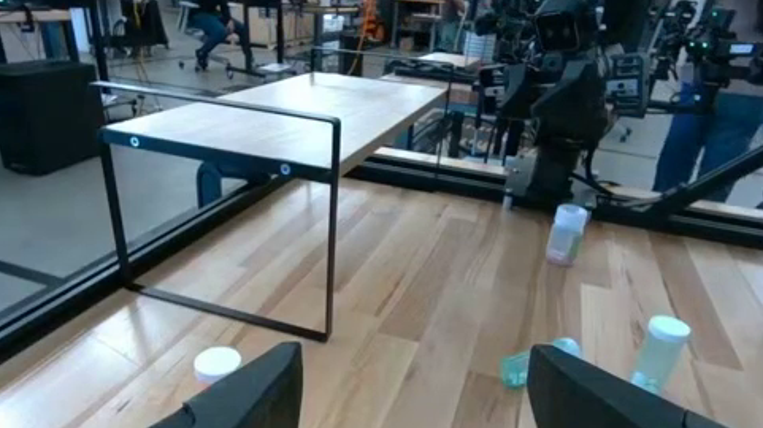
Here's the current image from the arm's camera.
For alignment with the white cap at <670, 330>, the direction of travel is right.
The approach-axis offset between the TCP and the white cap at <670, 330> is 22.5 cm.
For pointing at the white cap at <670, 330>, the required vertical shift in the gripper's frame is down.
